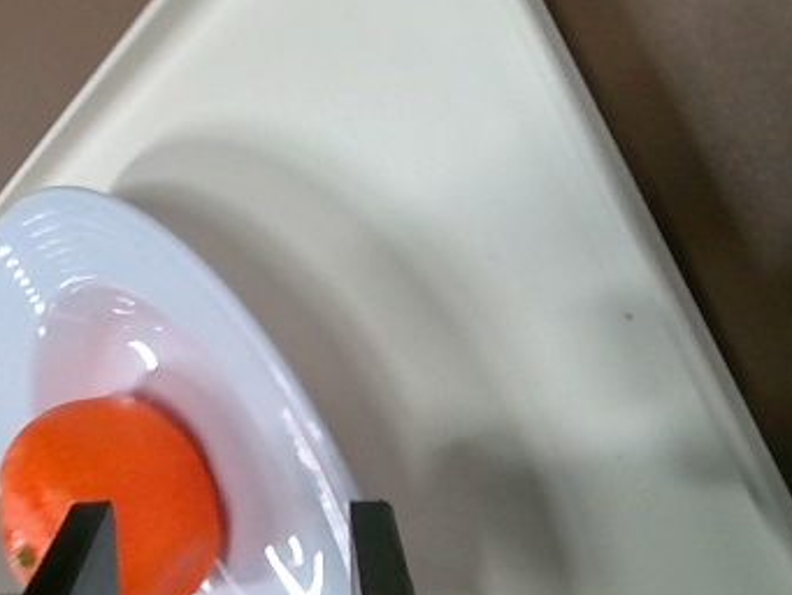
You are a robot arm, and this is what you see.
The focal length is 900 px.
viewer distance to the plate at x=94, y=300	10.8 in
the plate at x=94, y=300 left/right from fingers	1.9 in to the left
the orange at x=105, y=447 offset from gripper (L/R)	1.6 in to the left
remaining fingertip advance to the orange at x=105, y=447	3.7 in
